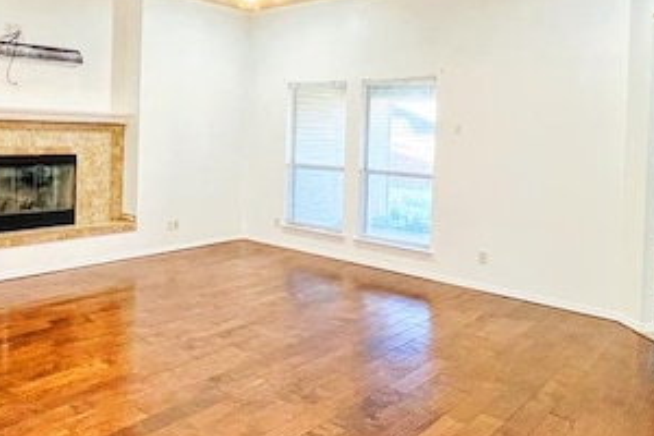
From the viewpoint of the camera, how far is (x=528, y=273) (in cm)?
580

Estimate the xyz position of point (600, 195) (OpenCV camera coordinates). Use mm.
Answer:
(2171, -222, 5342)

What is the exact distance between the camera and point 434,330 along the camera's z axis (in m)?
4.83

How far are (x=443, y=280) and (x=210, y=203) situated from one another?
2.91 m

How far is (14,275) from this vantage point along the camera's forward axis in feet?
18.2

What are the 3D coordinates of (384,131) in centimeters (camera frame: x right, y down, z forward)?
(60, -96, 681)

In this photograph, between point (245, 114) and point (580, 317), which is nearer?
point (580, 317)

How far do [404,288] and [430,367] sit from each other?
1.92 metres

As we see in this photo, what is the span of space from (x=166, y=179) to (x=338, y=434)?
14.7ft

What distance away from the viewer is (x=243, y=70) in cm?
769

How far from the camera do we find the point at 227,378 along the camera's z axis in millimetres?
3688

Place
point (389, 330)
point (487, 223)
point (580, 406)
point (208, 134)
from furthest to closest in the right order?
point (208, 134) > point (487, 223) > point (389, 330) > point (580, 406)

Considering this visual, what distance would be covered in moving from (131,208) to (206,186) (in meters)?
1.05

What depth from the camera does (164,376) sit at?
3642mm

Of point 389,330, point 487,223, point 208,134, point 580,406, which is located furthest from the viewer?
point 208,134

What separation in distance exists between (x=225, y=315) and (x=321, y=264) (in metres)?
2.05

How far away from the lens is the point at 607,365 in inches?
171

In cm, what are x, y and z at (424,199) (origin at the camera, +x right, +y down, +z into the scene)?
(96, -22, 657)

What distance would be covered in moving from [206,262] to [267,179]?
5.09ft

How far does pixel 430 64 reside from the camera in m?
6.20

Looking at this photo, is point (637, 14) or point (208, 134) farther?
point (208, 134)

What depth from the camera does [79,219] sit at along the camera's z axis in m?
6.41

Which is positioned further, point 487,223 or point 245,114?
point 245,114
